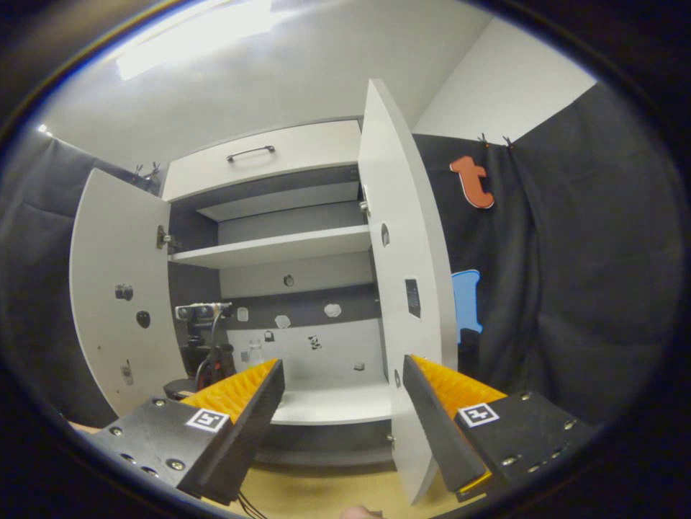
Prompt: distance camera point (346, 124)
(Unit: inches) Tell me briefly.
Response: Estimated at 18.6 in.

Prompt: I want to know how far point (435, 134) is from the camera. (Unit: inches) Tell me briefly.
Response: About 67.1 in from the camera.

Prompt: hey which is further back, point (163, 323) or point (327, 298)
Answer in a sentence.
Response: I think point (327, 298).

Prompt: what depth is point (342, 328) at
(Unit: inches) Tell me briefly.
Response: Close to 25.3 in.

